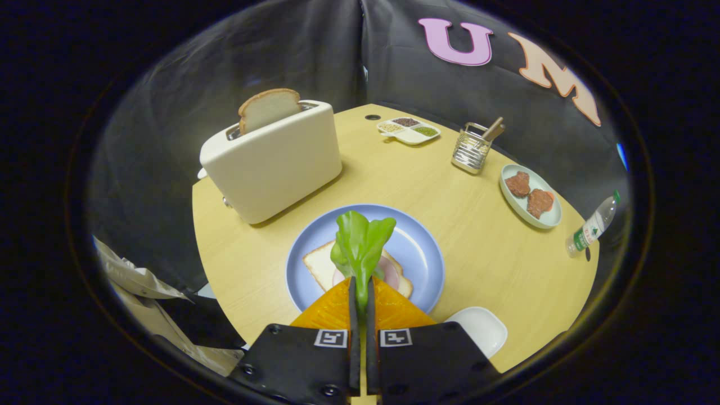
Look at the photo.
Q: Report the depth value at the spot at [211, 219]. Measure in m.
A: Approximately 0.292 meters.
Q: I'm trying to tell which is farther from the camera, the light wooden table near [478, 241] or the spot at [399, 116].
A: I think the spot at [399, 116].
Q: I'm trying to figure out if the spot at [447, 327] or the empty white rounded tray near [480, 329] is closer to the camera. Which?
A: The spot at [447, 327] is closest.
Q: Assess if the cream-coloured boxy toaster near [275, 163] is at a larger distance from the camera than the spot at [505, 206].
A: No
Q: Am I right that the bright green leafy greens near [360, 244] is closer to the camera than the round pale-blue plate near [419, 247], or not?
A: Yes
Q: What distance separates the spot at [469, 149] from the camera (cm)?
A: Maybe 32.7 centimeters.
